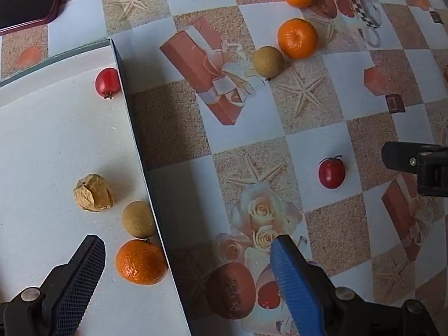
How wide does the hand have to open to take the small tan fruit located at (x=140, y=218)? Report lengths in centimetres. Roughly is fine. Tell me briefly. Answer: 2 cm or so.
At what distance from the camera does the white tray located at (x=145, y=177) appear? Report lengths in centimetres. Roughly is fine. Tell me briefly. Answer: That's 18 cm.
Could you figure out which of the small tan fruit located at (x=140, y=218) and the phone located at (x=11, y=8) is farther away? Tell me briefly. Answer: The phone, I'd say.
Please give distance of the red cherry tomato located at (x=106, y=82) from the white tray located at (x=145, y=177). Report lengths in centimetres. Roughly is fine. Tell me briefly. Answer: Close to 8 cm.
